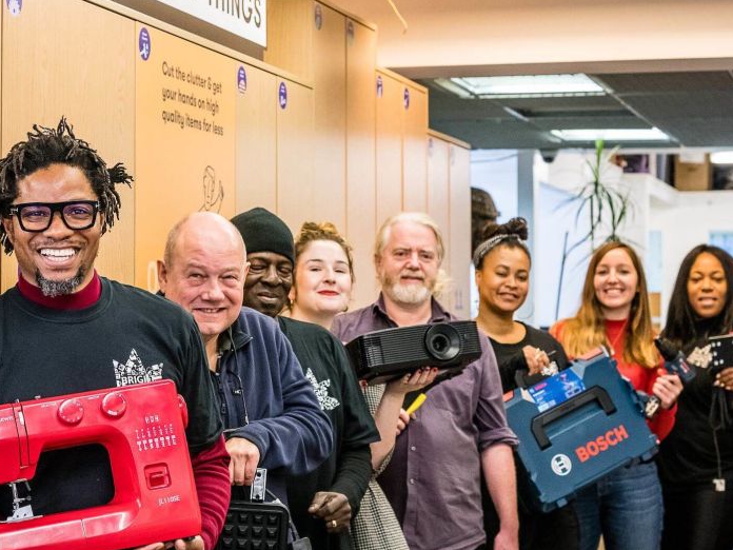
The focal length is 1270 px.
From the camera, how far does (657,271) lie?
15.6m

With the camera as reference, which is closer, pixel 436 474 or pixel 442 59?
pixel 436 474

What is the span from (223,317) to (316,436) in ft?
1.01

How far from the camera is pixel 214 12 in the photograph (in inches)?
152

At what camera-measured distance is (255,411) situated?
256 centimetres

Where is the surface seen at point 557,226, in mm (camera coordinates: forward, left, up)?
(13194, -1989, 510)

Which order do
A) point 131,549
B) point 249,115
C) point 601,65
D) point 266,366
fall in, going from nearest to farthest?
point 131,549
point 266,366
point 249,115
point 601,65

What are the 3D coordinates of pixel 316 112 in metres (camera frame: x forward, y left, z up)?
(4.81, 0.19, 0.62)

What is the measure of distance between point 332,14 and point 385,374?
2.50m

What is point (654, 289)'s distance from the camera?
16168 millimetres

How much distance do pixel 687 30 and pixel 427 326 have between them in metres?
3.44

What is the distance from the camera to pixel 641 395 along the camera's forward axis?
398cm

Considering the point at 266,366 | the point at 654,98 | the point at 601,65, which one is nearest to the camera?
the point at 266,366

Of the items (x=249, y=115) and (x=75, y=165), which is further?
(x=249, y=115)

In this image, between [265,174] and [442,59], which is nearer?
[265,174]

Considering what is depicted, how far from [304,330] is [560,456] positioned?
1.32m

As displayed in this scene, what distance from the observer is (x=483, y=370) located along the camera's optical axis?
3.48 meters

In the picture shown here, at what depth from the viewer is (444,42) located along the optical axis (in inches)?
243

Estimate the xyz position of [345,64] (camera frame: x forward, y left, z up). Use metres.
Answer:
(5.23, 0.08, 0.87)

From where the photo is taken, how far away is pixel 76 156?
214cm

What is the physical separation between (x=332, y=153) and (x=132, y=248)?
1.79 m

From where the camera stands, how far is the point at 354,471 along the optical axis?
2843mm

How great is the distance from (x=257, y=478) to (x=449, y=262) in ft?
15.1
